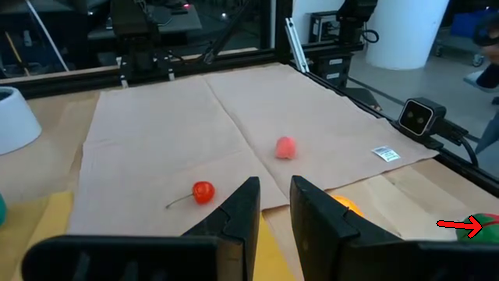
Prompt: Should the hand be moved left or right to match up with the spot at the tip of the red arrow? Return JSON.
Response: {"estimate": "right"}

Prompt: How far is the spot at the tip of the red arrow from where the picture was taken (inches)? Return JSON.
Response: {"estimate_in": 8.2}

